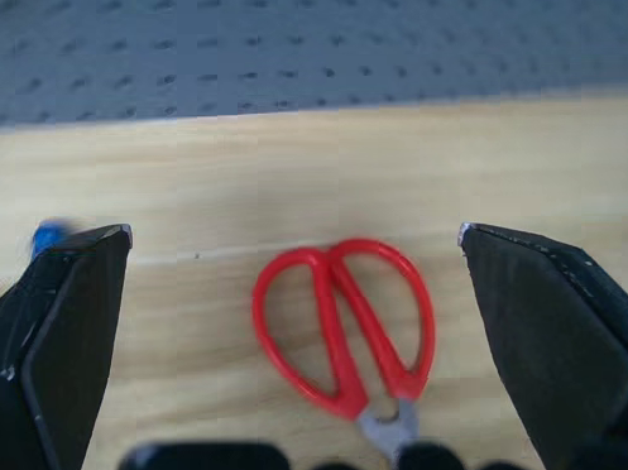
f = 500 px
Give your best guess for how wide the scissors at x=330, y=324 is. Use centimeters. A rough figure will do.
I'd put it at 9cm.
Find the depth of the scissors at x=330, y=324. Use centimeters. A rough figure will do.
The depth is 23cm.
